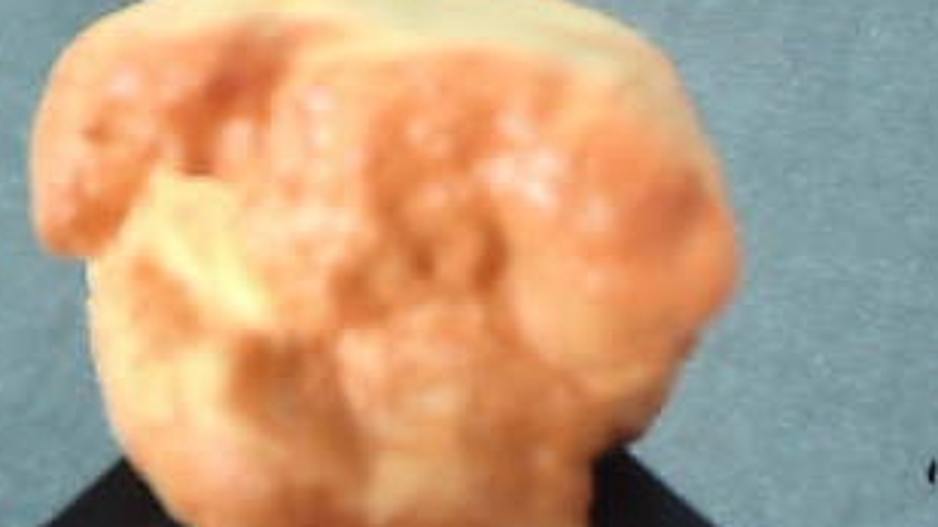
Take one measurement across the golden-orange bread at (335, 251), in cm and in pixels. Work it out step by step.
Real size ≈ 4.6 cm
Edges: (47, 94), (646, 420)
Size in pixels = √((646 - 47)² + (420 - 94)²) = 682 px
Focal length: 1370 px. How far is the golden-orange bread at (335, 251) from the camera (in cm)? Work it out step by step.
Distance = focal length · real size / size in pixels = 1370 · 4.6 / 682 = 9.2 cm
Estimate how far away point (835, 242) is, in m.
0.36
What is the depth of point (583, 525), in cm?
9.3
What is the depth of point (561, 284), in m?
0.09
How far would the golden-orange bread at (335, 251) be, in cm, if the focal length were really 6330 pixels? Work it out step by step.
Distance = focal length · real size / size in pixels = 6330 · 4.6 / 682 = 42.7 cm
